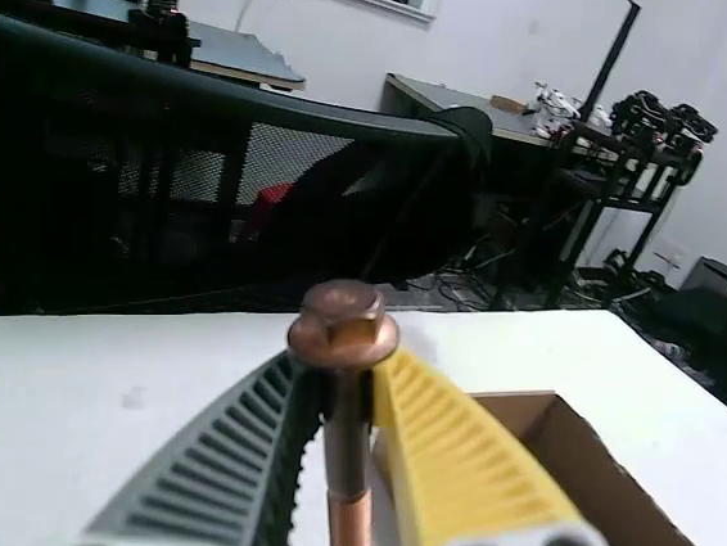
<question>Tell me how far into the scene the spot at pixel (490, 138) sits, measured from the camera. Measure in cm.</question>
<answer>Around 60.5 cm</answer>
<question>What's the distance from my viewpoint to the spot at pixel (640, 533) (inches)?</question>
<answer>Around 14.9 in</answer>
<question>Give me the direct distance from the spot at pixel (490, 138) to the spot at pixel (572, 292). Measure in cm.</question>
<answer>Around 203.6 cm</answer>
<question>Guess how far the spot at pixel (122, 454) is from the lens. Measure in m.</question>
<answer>Around 0.355 m</answer>
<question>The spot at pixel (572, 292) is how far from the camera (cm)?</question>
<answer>Around 247.9 cm</answer>
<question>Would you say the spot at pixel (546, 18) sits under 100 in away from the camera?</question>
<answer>Yes</answer>
